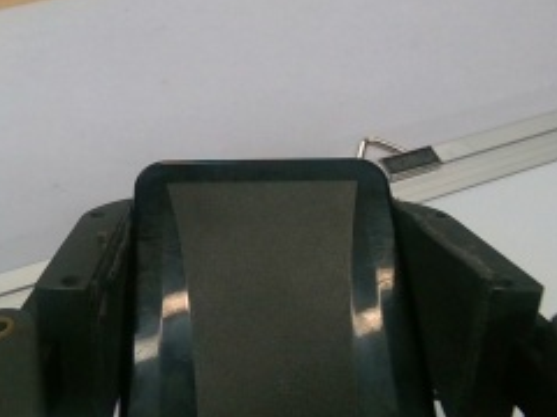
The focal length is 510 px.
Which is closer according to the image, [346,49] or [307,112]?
[307,112]

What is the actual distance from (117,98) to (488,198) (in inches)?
5.39

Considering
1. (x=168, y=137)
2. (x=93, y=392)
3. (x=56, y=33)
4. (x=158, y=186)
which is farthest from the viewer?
(x=56, y=33)

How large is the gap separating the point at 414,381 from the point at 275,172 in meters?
0.040

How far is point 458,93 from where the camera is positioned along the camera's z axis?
209 mm

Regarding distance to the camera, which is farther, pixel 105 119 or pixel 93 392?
pixel 105 119

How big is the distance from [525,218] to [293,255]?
116 millimetres

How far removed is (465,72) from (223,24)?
10.2 centimetres

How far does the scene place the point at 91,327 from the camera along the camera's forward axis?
2.52 inches

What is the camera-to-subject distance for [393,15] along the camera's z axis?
0.235m

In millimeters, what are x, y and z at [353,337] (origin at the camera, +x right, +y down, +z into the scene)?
(11, 19, 76)

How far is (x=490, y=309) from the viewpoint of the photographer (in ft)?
0.228

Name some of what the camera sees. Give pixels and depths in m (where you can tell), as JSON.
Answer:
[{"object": "black eraser", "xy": [263, 337], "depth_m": 0.074}, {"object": "small metal hanger clip", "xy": [400, 161]}]

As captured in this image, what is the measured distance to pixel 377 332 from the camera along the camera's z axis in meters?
0.077

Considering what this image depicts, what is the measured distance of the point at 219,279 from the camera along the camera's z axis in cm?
7.8

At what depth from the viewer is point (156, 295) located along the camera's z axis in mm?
76

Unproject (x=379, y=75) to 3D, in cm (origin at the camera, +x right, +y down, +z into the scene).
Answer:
(3.9, -5.3, 21.2)

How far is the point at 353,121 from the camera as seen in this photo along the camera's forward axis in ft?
0.642
